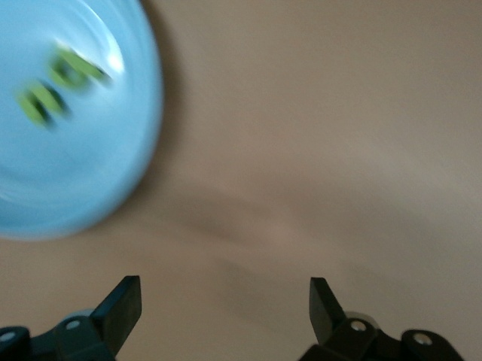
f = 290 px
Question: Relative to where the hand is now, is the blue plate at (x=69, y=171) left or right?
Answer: For the blue plate at (x=69, y=171), it's left.

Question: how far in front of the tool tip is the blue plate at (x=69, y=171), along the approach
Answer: 4.4 cm along the approach axis.

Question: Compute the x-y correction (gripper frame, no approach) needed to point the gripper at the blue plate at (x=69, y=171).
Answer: You'd move 11.1 cm to the left and 6.7 cm up.

